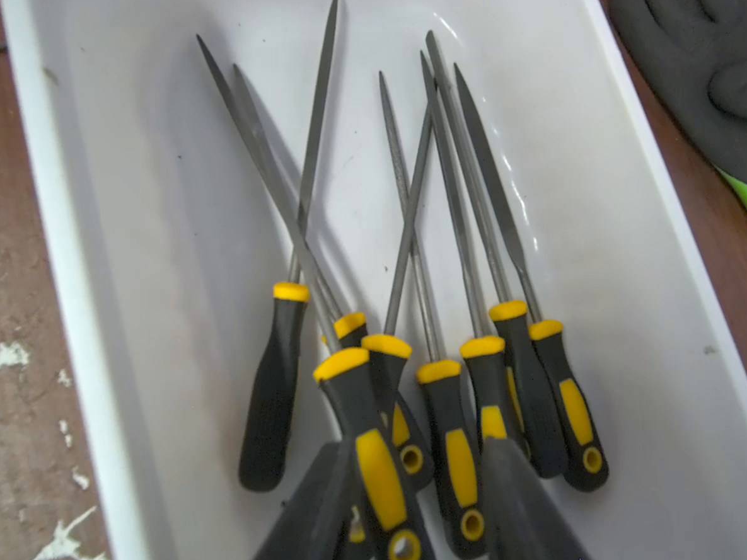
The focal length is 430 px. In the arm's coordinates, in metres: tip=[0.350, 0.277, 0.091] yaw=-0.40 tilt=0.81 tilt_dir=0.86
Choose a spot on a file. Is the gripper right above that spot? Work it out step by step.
File: at (376, 421)
Spot straight below the gripper: (365, 441)
Error right in the picture ≈ 0.003 m
Error up in the picture ≈ 0.005 m
Picture right, in the arm's axes = (cos(yaw), sin(yaw)) = (cos(-0.40), sin(-0.40)) = (0.921, -0.389)
Picture up, in the arm's axes = (-sin(yaw), cos(yaw)) = (0.389, 0.921)
Move = error right × picture right + error up × picture up = 0.003 × (0.921, -0.389) + 0.005 × (0.389, 0.921) = (0.005, 0.003) m
New position = tip + move = (0.350, 0.277) + (0.005, 0.003) = (0.355, 0.280) m
Distance to move = √(0.005² + 0.003²) = 0.006 m
Lined up (within 0.02 m)? 0.006 < 0.02, so yes
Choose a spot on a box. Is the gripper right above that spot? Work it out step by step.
Box: at (59, 185)
Spot straight below the gripper: (365, 441)
Error right in the picture ≈ -0.077 m
Error up in the picture ≈ 0.054 m
Picture right, in the arm's axes = (cos(yaw), sin(yaw)) = (cos(-0.40), sin(-0.40)) = (0.921, -0.389)
Picture up, in the arm's axes = (-sin(yaw), cos(yaw)) = (0.389, 0.921)
Move = error right × picture right + error up × picture up = -0.077 × (0.921, -0.389) + 0.054 × (0.389, 0.921) = (-0.050, 0.080) m
New position = tip + move = (0.350, 0.277) + (-0.050, 0.080) = (0.300, 0.357) m
Distance to move = √((-0.050)² + 0.080²) = 0.094 m
Lined up (within 0.02 m)? 0.094 ≥ 0.02, so no
